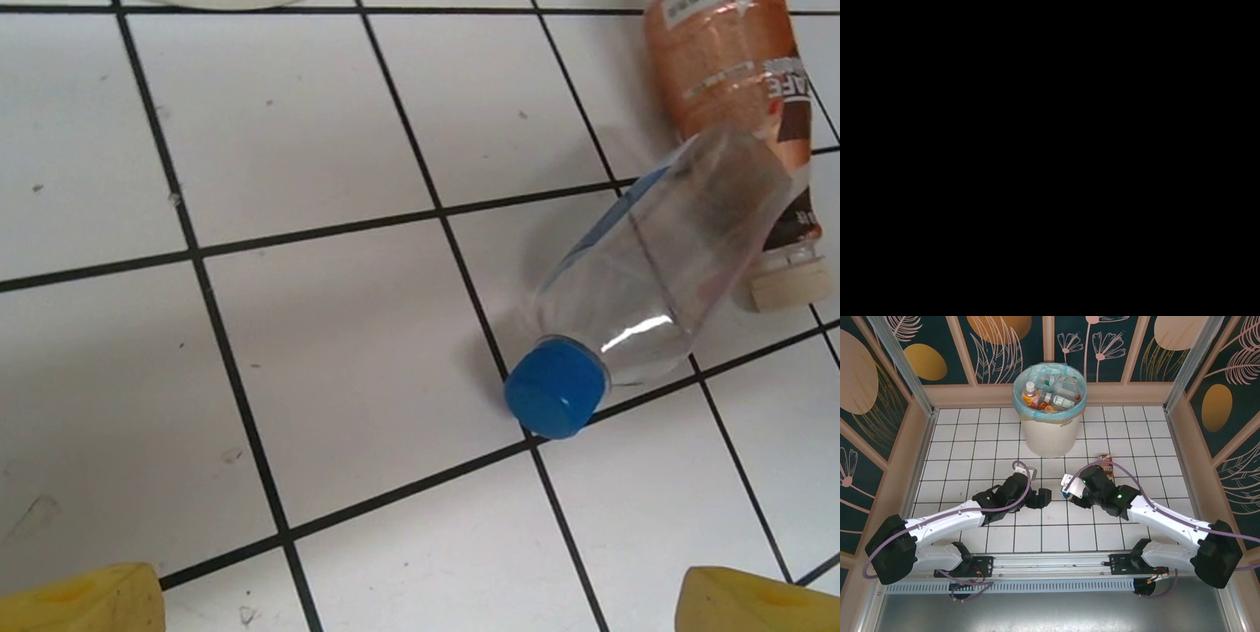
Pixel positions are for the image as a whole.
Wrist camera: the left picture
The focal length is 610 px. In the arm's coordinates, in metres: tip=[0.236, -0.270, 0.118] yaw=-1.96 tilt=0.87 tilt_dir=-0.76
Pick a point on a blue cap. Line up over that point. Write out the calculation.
Blue cap: at (557, 387)
Spot straight below the gripper: (279, 588)
Offset right in the picture ≈ 0.078 m
Offset up in the picture ≈ 0.062 m
Picture right, in the arm's axes = (cos(yaw), sin(yaw)) = (cos(-1.96), sin(-1.96)) = (-0.379, -0.925)
Picture up, in the arm's axes = (-sin(yaw), cos(yaw)) = (0.925, -0.379)
Move = offset right × picture right + offset up × picture up = 0.078 × (-0.379, -0.925) + 0.062 × (0.925, -0.379) = (0.028, -0.096) m
Goal = tip + move = (0.236, -0.270) + (0.028, -0.096) = (0.264, -0.366) m
Distance to move = √(0.028² + (-0.096)²) = 0.100 m
Lined up to begin with (within 0.02 m)? 0.100 ≥ 0.02, so no
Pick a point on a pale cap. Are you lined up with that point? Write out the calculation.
Pale cap: at (791, 285)
Spot straight below the gripper: (279, 588)
Offset right in the picture ≈ 0.227 m
Offset up in the picture ≈ 0.134 m
Picture right, in the arm's axes = (cos(yaw), sin(yaw)) = (cos(-1.96), sin(-1.96)) = (-0.379, -0.925)
Picture up, in the arm's axes = (-sin(yaw), cos(yaw)) = (0.925, -0.379)
Move = offset right × picture right + offset up × picture up = 0.227 × (-0.379, -0.925) + 0.134 × (0.925, -0.379) = (0.038, -0.261) m
Goal = tip + move = (0.236, -0.270) + (0.038, -0.261) = (0.274, -0.531) m
Distance to move = √(0.038² + (-0.261)²) = 0.264 m
Lined up (within 0.02 m)? 0.264 ≥ 0.02, so no
